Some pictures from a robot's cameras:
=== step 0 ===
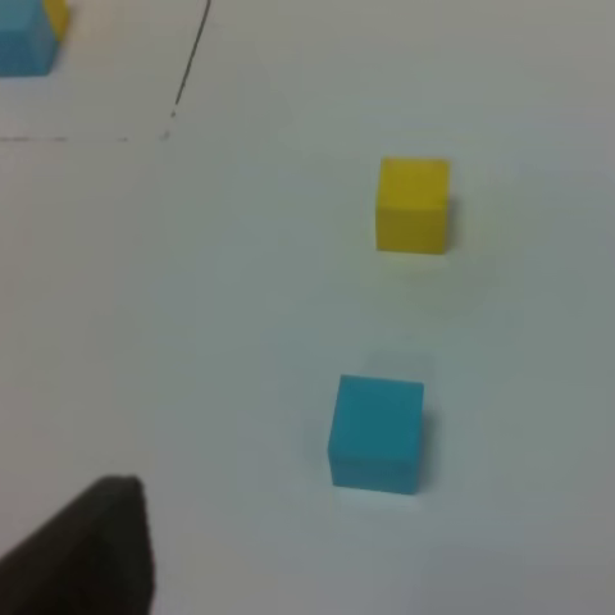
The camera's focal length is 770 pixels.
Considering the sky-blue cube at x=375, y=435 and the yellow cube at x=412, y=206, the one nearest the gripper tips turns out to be the sky-blue cube.
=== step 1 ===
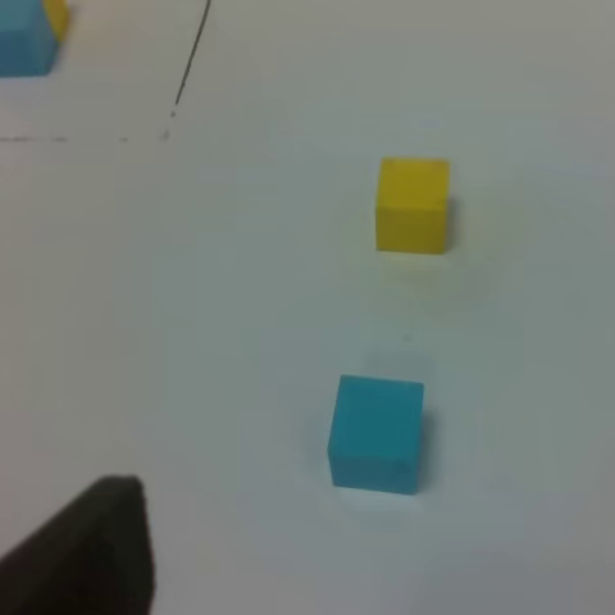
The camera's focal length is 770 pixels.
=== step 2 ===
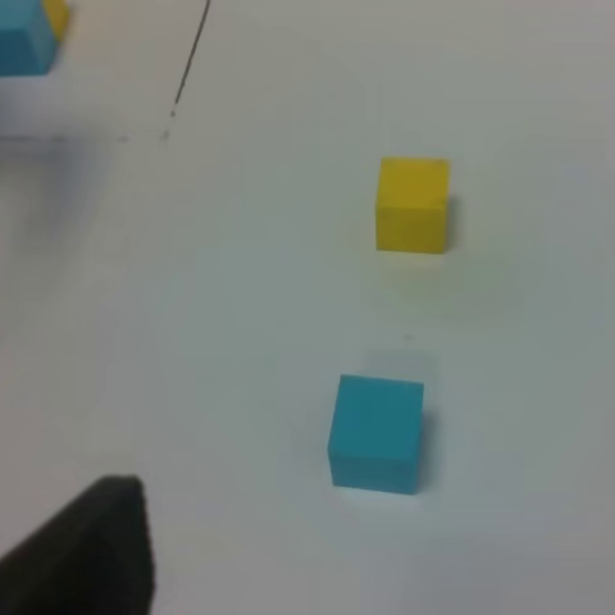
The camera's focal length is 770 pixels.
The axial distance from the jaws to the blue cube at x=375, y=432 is 196 millimeters.
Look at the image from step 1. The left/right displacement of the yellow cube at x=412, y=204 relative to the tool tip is 27 millimeters to the right.
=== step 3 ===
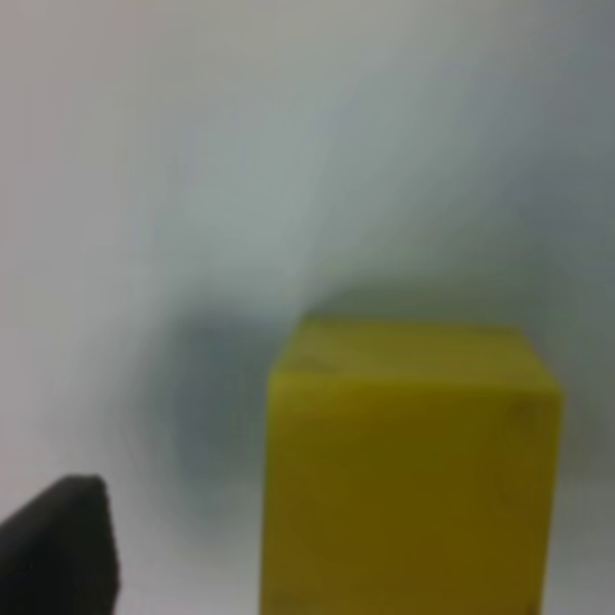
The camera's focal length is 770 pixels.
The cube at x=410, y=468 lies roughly 13 millimeters from the fingertips.
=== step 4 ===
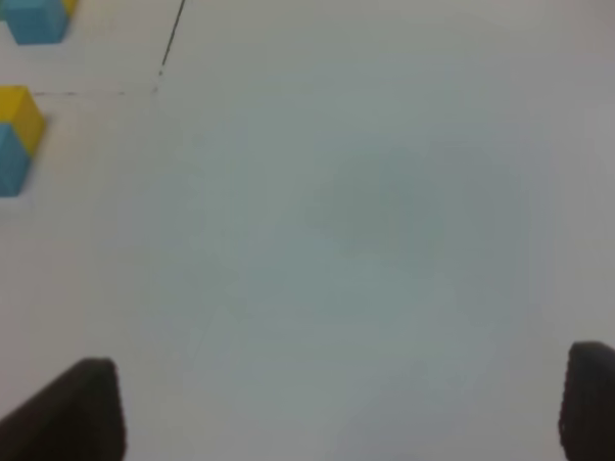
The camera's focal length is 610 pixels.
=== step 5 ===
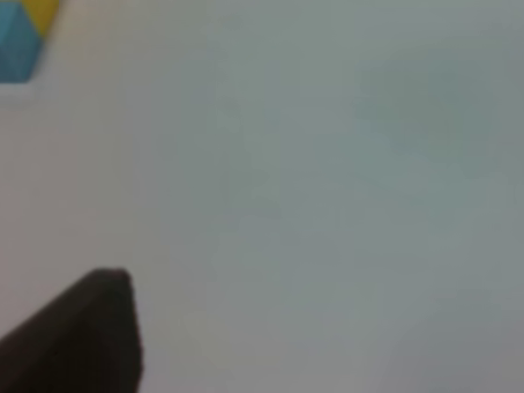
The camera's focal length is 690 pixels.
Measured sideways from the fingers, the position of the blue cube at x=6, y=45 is 187 millimeters to the left.
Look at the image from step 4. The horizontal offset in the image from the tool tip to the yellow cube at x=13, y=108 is 192 millimeters to the left.
